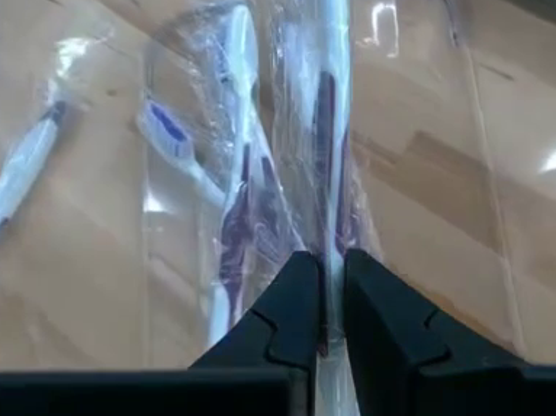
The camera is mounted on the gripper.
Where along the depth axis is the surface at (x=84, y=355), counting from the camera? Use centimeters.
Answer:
20.6 cm
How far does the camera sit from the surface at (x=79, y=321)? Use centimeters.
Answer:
20.9 cm
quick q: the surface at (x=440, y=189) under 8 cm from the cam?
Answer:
No
